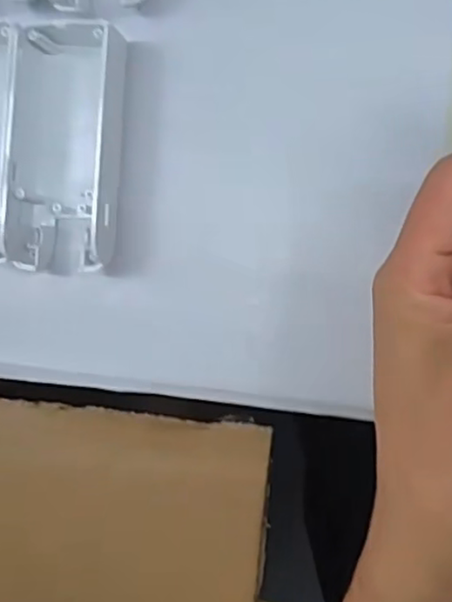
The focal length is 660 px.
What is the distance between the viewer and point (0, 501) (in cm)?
31.9

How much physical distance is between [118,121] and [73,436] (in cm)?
14.5

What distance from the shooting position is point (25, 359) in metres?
0.315

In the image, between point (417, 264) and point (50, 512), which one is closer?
point (417, 264)

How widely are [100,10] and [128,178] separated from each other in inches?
3.26

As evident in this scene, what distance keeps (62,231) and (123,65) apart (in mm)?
82

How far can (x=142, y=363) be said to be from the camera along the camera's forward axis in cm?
30.7

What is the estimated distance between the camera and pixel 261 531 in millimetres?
296

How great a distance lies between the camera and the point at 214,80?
0.301 m

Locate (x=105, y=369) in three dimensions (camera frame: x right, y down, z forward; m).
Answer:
(-0.054, 0.030, 0.310)

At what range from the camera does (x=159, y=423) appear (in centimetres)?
31.3

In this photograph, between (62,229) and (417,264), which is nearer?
(417,264)

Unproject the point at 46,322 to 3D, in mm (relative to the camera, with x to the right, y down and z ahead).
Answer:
(-82, 9, 316)

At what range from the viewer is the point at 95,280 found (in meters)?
0.313

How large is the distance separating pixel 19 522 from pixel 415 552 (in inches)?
7.35

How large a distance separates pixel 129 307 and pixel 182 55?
0.120m

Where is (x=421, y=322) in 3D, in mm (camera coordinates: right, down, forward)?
(61, 7, 203)

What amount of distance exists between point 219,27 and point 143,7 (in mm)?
37

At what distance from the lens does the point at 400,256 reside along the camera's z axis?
213 mm

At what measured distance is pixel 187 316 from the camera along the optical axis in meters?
0.303
